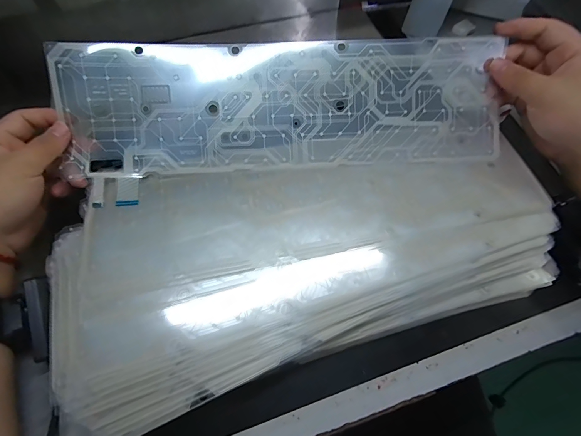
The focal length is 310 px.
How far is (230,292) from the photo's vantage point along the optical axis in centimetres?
25.4

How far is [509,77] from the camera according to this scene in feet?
0.951

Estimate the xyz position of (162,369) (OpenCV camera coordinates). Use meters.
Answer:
(-0.098, 0.115, 0.232)

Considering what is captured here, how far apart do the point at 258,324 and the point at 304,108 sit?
0.675ft

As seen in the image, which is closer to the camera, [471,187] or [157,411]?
[157,411]

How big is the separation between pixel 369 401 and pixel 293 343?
0.301 feet

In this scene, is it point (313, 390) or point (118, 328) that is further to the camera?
point (313, 390)

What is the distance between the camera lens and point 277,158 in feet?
1.003

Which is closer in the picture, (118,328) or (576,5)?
(118,328)

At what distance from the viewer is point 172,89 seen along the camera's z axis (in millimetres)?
295

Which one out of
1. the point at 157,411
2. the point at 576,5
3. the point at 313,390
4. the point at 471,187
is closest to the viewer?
the point at 157,411

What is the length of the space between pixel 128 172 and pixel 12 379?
0.194 metres

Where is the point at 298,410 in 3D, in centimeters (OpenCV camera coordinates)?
(0.7, 16.6, 26.2)

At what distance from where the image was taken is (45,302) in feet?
0.837

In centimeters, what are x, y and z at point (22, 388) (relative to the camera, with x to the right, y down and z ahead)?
(-22.3, 14.2, 25.4)

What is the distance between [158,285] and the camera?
10.06 inches

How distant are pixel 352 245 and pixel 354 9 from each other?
1.340 feet

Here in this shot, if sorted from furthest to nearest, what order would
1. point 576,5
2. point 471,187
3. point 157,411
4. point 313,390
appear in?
point 576,5, point 471,187, point 313,390, point 157,411

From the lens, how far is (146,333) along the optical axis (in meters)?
0.239

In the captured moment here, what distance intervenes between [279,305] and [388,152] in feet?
0.606

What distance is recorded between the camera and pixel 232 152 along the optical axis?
0.304m

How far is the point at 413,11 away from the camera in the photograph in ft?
1.486

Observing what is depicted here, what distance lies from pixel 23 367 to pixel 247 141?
0.278m
